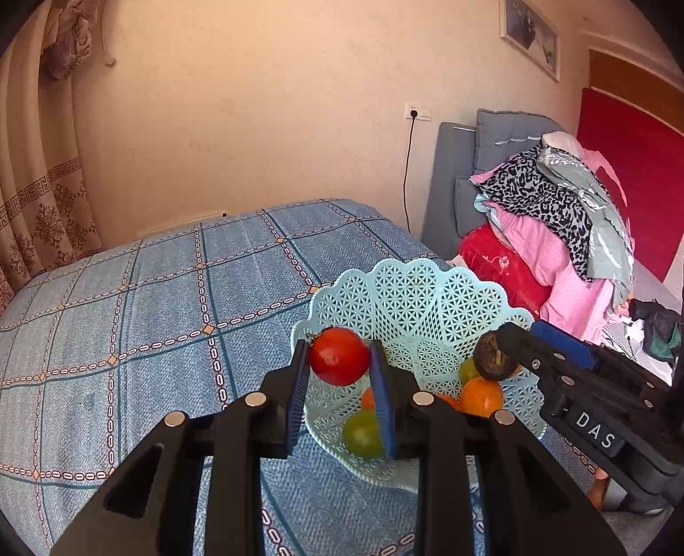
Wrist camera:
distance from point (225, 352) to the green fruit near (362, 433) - 164 millimeters
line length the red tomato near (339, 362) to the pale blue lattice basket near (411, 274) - 182 millimeters
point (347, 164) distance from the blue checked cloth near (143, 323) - 1129 millimeters
